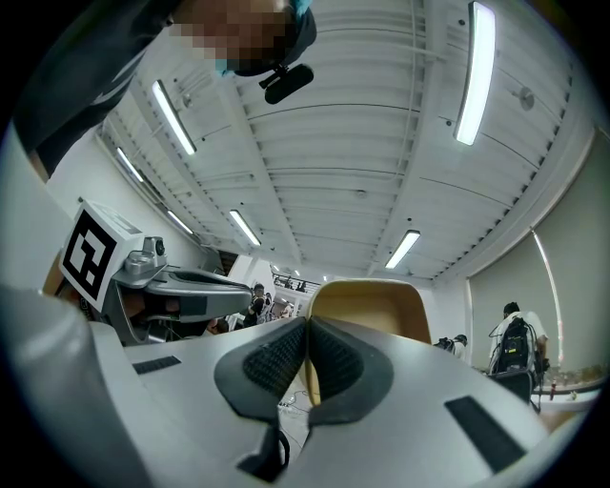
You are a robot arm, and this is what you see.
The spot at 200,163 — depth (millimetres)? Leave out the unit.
2390
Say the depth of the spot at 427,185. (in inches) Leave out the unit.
58
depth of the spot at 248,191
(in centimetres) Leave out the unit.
277
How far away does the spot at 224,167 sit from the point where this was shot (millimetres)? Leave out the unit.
2359
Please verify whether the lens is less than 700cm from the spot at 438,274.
yes
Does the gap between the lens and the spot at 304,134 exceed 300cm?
no
